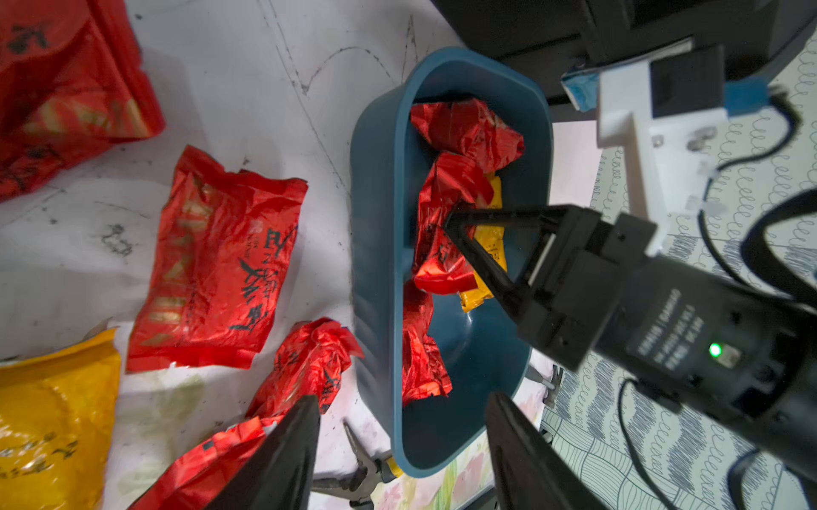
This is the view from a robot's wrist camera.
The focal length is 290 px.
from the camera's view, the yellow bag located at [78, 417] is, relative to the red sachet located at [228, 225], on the left.
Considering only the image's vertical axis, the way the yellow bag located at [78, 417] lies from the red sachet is down.
